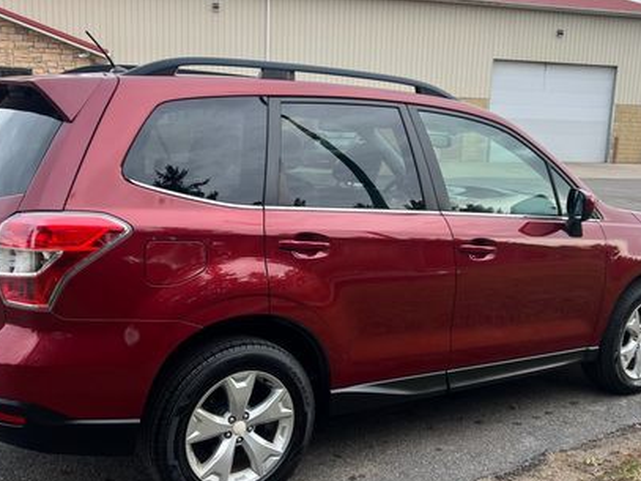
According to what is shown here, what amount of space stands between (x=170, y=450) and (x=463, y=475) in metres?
1.42

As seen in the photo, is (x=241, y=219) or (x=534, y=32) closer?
(x=241, y=219)

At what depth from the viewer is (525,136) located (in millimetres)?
4260

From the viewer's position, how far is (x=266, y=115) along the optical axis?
3.34 meters

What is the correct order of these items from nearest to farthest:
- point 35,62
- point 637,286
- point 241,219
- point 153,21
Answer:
point 241,219
point 637,286
point 35,62
point 153,21

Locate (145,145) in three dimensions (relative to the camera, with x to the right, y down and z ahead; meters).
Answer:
(-0.67, -0.36, 3.01)

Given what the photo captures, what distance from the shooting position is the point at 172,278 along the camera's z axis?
2.89 meters

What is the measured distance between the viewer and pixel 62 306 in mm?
2723

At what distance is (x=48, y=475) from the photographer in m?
3.50

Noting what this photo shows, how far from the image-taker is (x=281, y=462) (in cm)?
328

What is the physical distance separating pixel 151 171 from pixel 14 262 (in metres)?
0.60

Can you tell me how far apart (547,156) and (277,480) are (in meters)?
2.29

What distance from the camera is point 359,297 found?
11.1 feet

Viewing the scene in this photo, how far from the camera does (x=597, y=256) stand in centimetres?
433

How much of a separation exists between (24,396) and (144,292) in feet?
1.82

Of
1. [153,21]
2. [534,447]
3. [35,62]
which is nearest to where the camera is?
[534,447]

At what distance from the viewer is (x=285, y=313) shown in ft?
10.4

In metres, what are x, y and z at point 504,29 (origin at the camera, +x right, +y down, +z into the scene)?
(6.55, -7.48, 27.86)

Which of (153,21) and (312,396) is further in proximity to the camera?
(153,21)

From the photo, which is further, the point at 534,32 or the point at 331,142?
the point at 534,32

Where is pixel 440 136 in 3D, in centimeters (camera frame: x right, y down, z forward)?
(60, -52, 391)

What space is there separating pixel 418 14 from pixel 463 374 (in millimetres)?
24629

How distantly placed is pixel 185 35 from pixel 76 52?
4.91 meters
